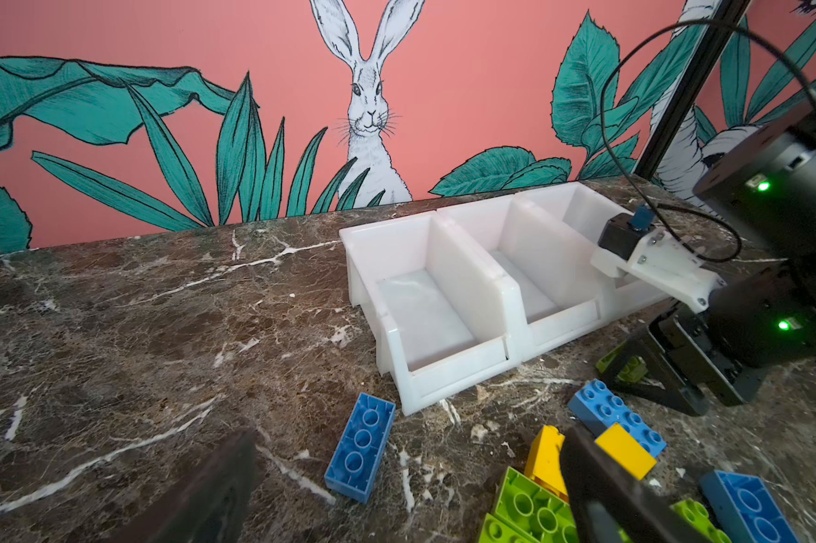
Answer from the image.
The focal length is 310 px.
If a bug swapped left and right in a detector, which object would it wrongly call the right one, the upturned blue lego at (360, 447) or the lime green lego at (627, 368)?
the upturned blue lego
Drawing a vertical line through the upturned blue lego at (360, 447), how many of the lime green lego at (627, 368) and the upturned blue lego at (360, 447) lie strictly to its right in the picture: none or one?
one
